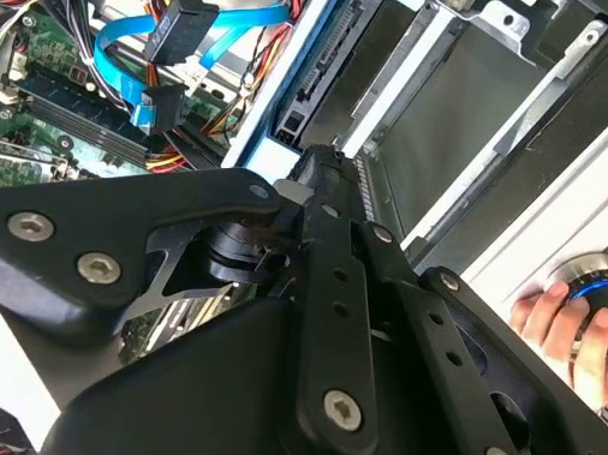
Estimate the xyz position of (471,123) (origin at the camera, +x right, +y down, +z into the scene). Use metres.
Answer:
(0.082, -0.051, 0.231)

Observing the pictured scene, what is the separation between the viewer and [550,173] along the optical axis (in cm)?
16.9

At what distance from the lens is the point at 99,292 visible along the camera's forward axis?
0.067m

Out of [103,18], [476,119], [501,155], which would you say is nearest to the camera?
[501,155]

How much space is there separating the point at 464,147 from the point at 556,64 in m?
0.081

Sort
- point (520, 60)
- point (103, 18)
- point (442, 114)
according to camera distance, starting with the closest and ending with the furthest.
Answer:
point (520, 60) < point (442, 114) < point (103, 18)

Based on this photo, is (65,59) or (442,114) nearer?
(442,114)

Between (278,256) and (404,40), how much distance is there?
0.327 ft

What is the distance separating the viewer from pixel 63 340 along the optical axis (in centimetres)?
6.7

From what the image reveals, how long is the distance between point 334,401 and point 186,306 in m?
0.283

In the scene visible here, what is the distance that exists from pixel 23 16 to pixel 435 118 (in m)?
0.261

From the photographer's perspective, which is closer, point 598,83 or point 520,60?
point 598,83

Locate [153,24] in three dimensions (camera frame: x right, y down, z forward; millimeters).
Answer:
(-66, -89, 202)

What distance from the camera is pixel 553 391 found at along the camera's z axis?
95 millimetres

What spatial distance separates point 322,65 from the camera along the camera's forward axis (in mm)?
172

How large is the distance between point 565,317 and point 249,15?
34.4 centimetres

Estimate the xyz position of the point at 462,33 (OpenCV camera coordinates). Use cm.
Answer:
(9.8, -12.1, 29.1)

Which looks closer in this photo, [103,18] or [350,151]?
[350,151]

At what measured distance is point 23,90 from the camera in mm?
289

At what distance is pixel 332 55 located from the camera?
0.553 feet

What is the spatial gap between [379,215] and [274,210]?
175mm

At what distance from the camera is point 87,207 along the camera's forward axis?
0.080 meters

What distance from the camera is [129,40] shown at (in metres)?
0.303
